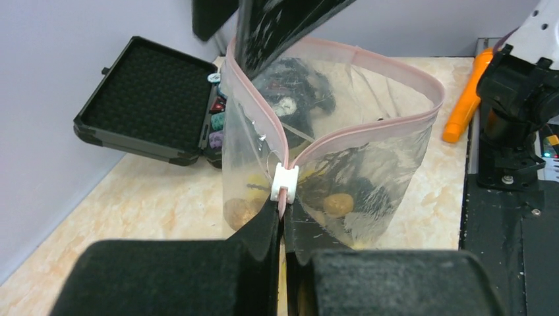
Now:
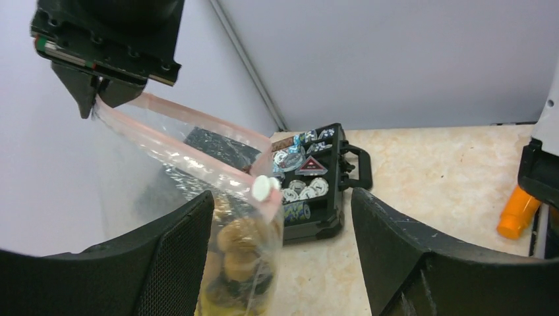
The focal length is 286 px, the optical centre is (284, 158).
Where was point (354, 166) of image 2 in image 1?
[317, 89]
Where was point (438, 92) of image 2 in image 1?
[389, 24]
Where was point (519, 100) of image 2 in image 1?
[453, 37]
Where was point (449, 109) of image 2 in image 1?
[395, 42]
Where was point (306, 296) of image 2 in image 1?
hidden
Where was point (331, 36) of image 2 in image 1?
out of view
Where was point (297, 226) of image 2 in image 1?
hidden
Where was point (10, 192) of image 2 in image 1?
out of view
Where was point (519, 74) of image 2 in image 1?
[458, 12]
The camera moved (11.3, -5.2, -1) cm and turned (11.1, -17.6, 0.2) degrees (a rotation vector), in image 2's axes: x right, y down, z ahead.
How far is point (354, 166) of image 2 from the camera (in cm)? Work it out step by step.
In image 1: (317, 89)
Lens distortion: small
Without the rotation = (317, 89) rotated by (-11.1, 17.6, -0.2) degrees = (410, 142)
Parallax in x = 410 − 354 = 56 px
Pixels from centre = 410 − 284 = 126 px
Depth = (focal length × move right − pixels from centre × move ahead) / parallax = (286 × 11.3 − 126 × (-1)) / 56 = (3231.8 − (-126)) / 56 = 3357.8 / 56 = 60.0 cm
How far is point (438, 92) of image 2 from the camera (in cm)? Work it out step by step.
In image 1: (389, 24)
Lens distortion: small
Without the rotation = (389, 24) rotated by (-11.1, 17.6, -0.2) degrees = (492, 69)
Parallax in x = 492 − 438 = 54 px
Pixels from centre = 492 − 284 = 208 px
Depth = (focal length × move right − pixels from centre × move ahead) / parallax = (286 × 11.3 − 208 × (-1)) / 54 = (3231.8 − (-208)) / 54 = 3439.8 / 54 = 63.7 cm
